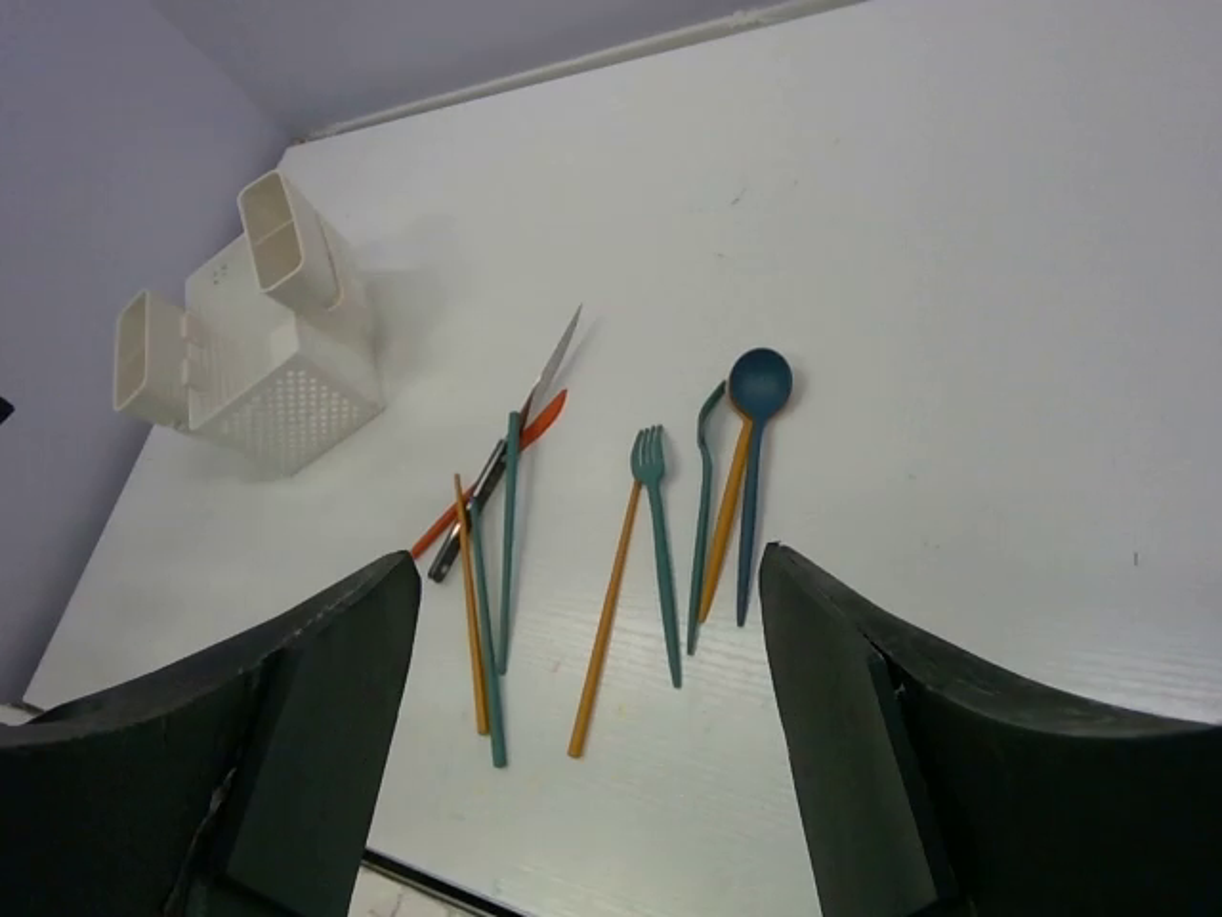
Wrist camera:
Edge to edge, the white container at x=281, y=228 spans 5.9 cm.
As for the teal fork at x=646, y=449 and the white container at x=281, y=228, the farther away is the white container.
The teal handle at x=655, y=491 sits 49.1 cm from the camera.
